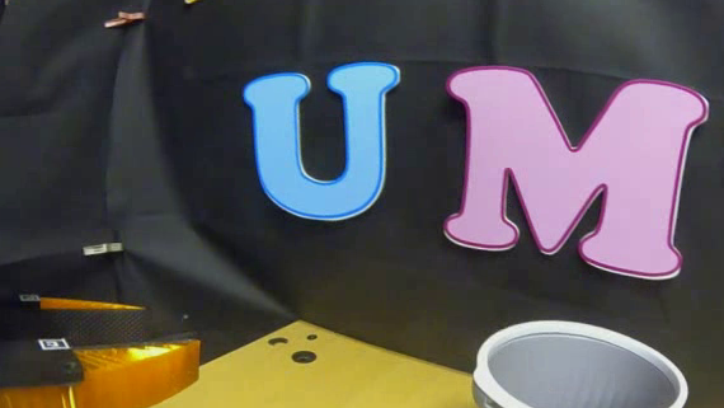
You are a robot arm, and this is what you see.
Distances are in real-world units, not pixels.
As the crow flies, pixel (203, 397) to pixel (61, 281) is 44 cm.
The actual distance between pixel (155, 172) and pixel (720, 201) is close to 115 cm.
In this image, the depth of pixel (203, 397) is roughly 64 cm.
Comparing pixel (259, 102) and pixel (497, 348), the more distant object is pixel (259, 102).
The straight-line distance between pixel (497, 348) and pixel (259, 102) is 66 cm.
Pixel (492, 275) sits 62 cm from the camera.
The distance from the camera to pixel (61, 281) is 71 cm.
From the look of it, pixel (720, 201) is 39 cm from the camera.
